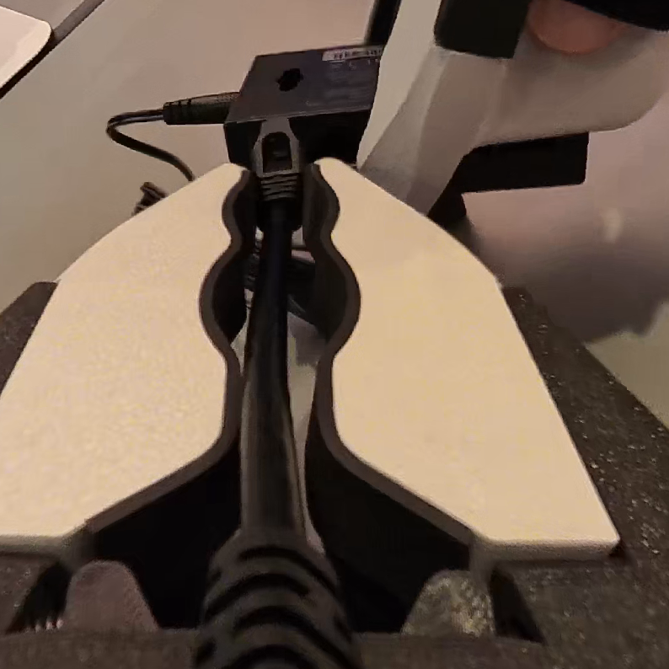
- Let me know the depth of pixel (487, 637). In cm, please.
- 6.1 cm.
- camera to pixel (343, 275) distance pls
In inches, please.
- 3.9 in.
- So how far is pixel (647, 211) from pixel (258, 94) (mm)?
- 128 mm.
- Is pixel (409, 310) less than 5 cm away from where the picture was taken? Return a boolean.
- False
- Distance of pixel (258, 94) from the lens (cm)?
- 16.2 cm.
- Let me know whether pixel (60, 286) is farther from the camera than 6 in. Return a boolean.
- False
